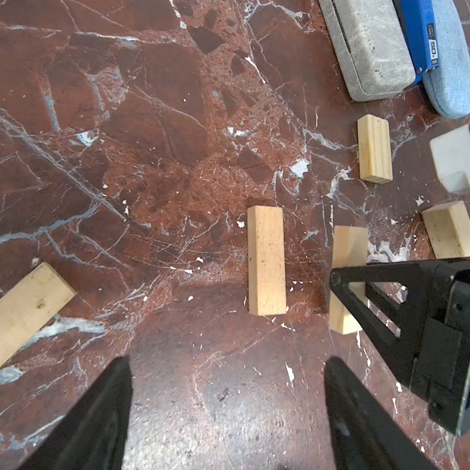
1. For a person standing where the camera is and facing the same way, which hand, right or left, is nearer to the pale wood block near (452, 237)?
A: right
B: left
A
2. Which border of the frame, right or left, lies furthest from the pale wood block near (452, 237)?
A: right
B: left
B
